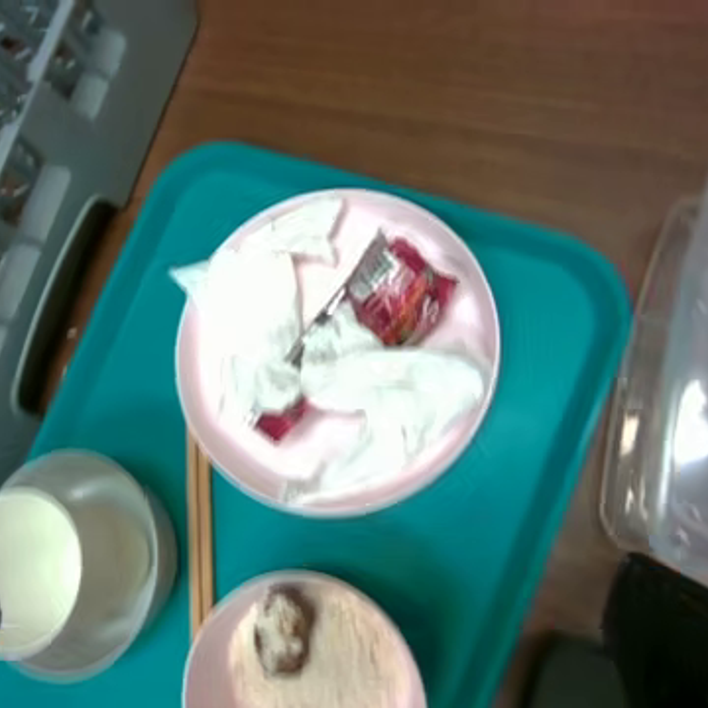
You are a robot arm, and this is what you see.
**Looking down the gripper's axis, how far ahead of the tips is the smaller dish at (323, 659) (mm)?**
156 millimetres

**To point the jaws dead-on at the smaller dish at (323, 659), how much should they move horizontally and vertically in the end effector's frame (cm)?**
right 1.2 centimetres / down 20.4 centimetres

